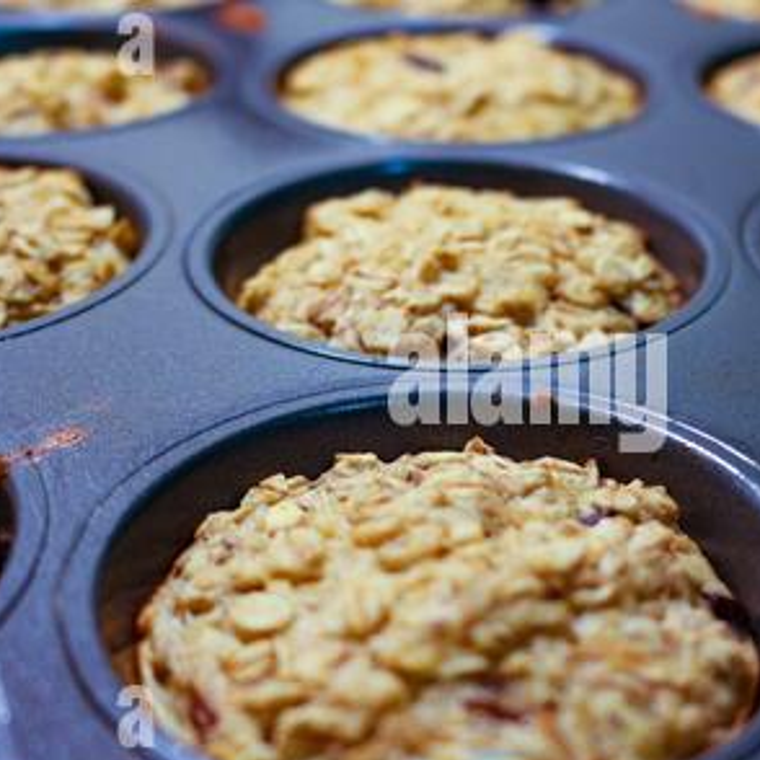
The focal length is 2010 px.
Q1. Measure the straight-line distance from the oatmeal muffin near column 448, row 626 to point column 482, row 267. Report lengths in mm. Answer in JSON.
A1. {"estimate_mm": 73}

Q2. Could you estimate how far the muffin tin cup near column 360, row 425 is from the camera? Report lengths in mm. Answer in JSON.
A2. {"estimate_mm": 216}

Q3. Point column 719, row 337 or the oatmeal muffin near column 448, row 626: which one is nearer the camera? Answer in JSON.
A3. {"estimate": "oatmeal muffin near column 448, row 626"}

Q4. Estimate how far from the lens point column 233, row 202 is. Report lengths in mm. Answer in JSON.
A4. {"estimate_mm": 256}

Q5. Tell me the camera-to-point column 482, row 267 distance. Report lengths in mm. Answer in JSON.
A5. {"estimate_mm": 247}

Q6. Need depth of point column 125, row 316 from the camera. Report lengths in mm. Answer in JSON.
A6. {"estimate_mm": 230}

